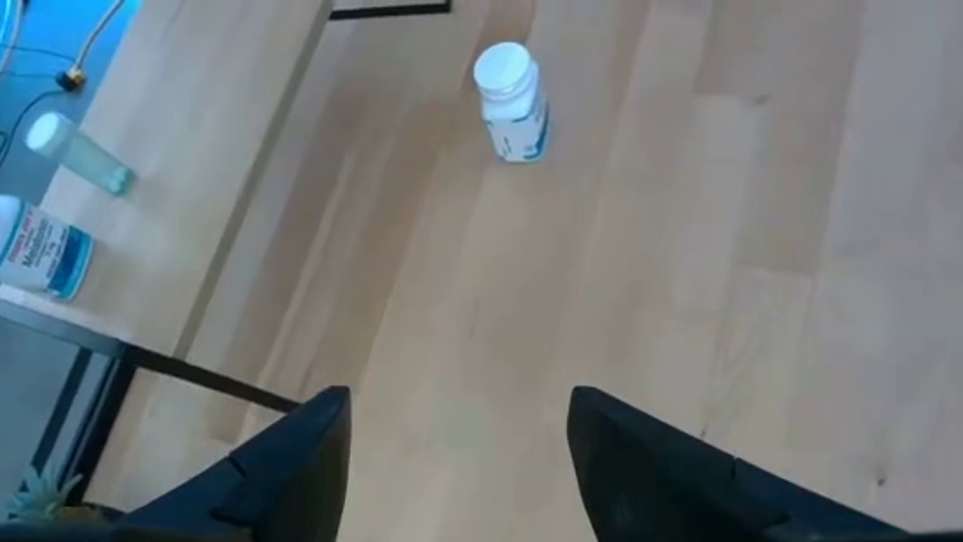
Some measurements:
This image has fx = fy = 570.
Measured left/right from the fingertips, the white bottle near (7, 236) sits 25.2 cm to the left.
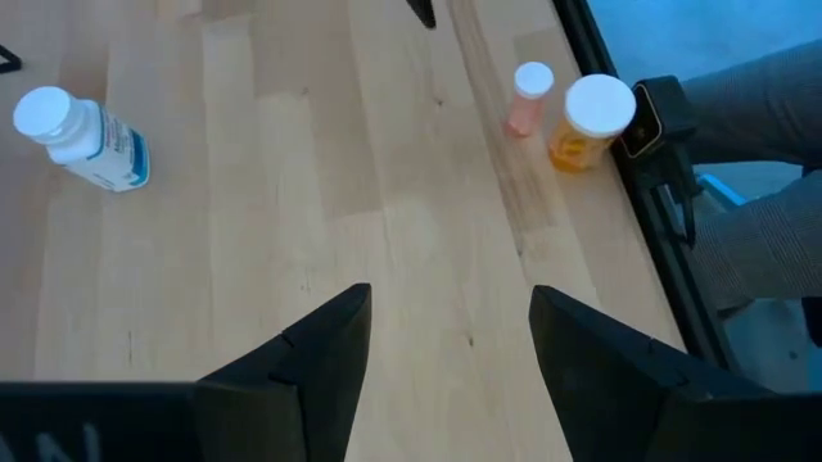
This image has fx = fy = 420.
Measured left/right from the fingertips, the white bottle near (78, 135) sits 24.8 cm to the left.
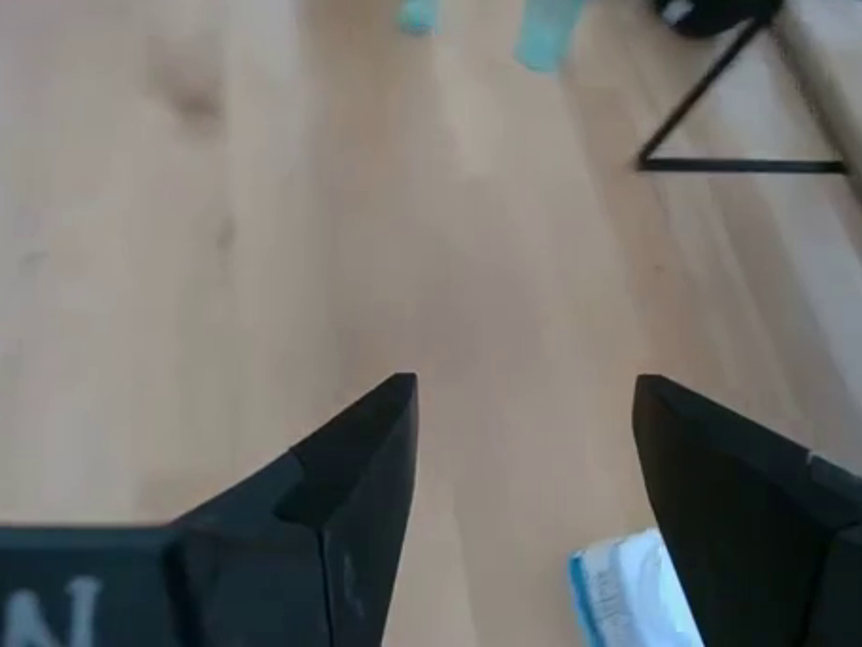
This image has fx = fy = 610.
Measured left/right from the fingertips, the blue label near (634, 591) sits 5.7 cm to the right.
